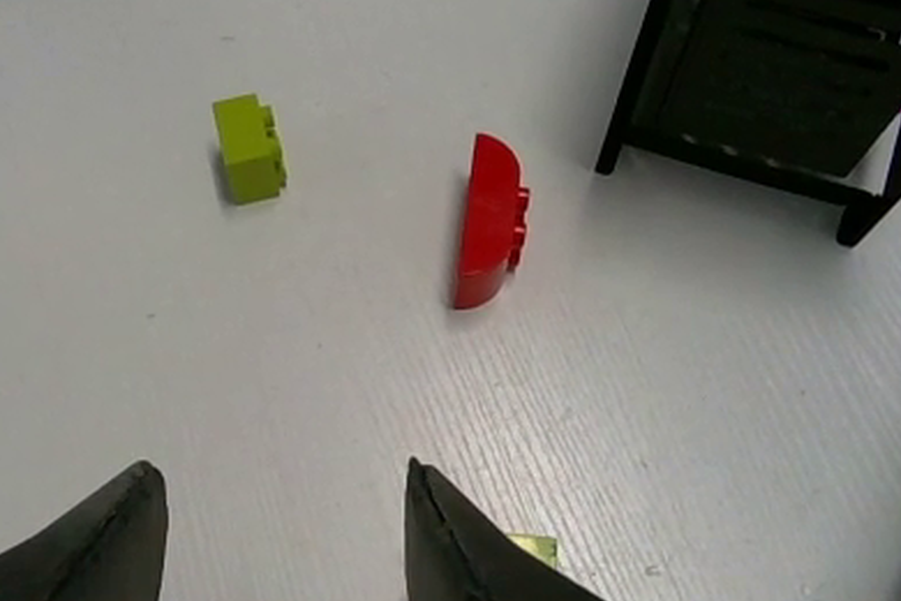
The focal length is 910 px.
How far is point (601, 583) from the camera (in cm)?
32.6
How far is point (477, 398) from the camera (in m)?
0.35
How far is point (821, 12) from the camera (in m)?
0.28
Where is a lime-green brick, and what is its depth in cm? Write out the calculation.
Pixel: (252, 151)
Edges: (240, 98), (261, 200)
Size in pixels = √((261 − 240)² + (200 − 98)²) = 104 px
Real size ≈ 4.2 cm
Depth = focal length × real size / size in pixels = 910 × 4.2 / 104 = 36.8 cm
